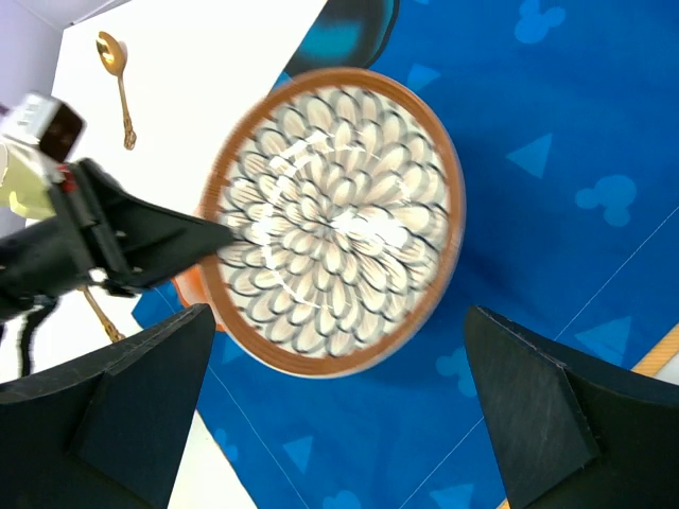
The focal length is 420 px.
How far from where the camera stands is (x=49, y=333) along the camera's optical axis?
609 millimetres

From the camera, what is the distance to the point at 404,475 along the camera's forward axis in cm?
31.4

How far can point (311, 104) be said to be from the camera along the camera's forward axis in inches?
11.86

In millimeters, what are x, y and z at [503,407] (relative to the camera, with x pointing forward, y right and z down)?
(111, 45, 41)

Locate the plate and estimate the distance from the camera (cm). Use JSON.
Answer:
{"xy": [334, 224], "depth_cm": 29.7}

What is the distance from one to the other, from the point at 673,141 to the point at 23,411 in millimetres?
343

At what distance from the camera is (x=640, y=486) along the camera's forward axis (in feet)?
0.21

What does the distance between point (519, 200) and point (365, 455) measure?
230mm

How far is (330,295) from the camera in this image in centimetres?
29.2

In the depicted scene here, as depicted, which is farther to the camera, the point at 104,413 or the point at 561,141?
the point at 561,141

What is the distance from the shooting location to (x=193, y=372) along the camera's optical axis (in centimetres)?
12.9

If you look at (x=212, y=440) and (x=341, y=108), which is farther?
(x=212, y=440)

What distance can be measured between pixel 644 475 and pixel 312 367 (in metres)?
0.22

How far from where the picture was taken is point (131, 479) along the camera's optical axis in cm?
9.2

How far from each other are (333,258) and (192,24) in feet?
1.45

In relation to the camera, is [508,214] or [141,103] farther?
[141,103]

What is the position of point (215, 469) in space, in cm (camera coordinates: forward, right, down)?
(40.9, -11.8, 21.4)

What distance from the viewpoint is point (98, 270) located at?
27.7 centimetres
